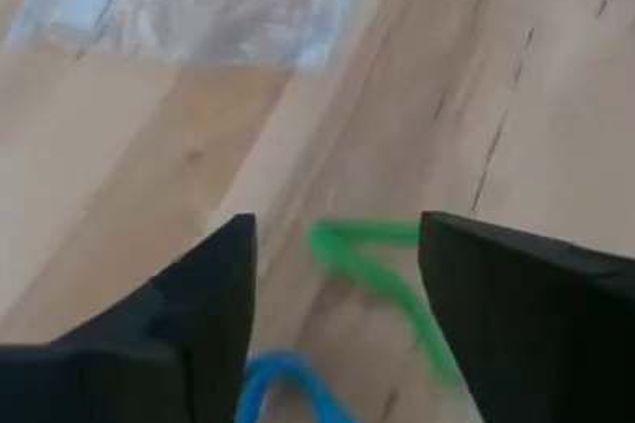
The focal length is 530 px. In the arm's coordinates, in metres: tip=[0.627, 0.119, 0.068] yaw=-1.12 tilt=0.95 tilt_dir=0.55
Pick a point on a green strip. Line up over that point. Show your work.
Green strip: pixel (338, 235)
Where the gripper would land: (348, 311)
Error right in the image: about -0.002 m
Error up in the image: about 0.024 m
Image right, in the arm's axes = (cos(yaw), sin(yaw)) = (cos(-1.12), sin(-1.12)) = (0.436, -0.900)
Image up, in the arm's axes = (-sin(yaw), cos(yaw)) = (0.900, 0.436)
Move = error right * image right + error up * image up = -0.002 * (0.436, -0.900) + 0.024 * (0.900, 0.436) = (0.021, 0.012) m
New position = tip + move = (0.627, 0.119) + (0.021, 0.012) = (0.648, 0.131) m
Distance to move = sqrt(0.021^2 + 0.012^2) = 0.024 m
Lined up already (within 0.02 m)? 0.024 >= 0.02, so no
